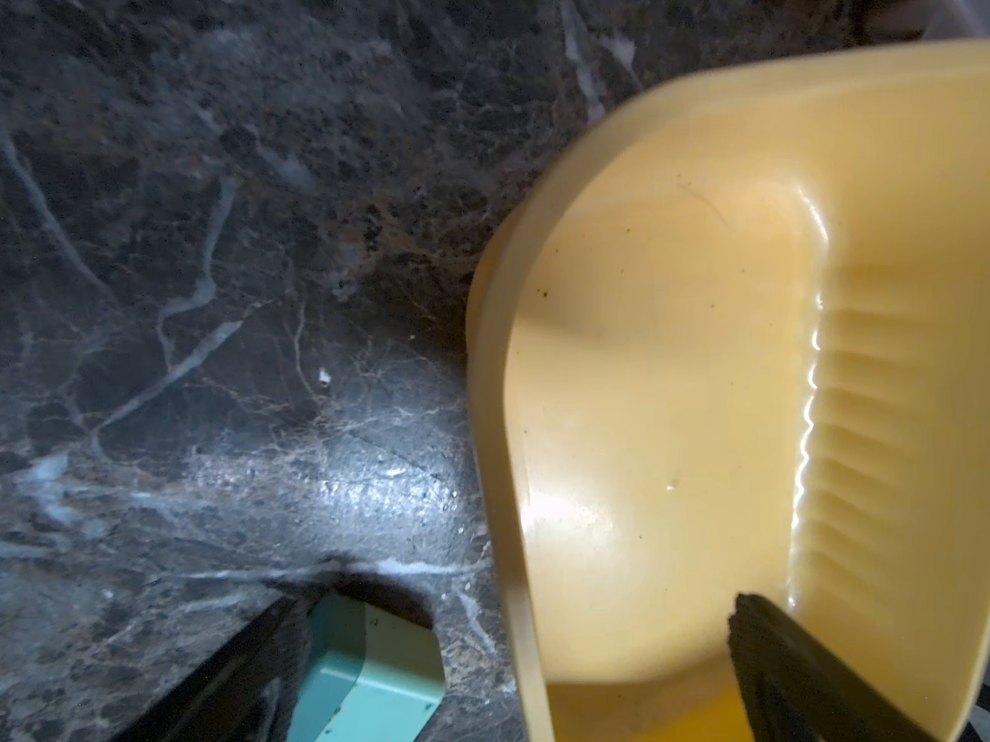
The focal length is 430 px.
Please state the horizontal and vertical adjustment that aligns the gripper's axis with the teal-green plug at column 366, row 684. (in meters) left 0.044, down 0.047
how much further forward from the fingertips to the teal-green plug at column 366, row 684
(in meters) 0.013
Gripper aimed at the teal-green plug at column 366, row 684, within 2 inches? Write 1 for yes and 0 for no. 0
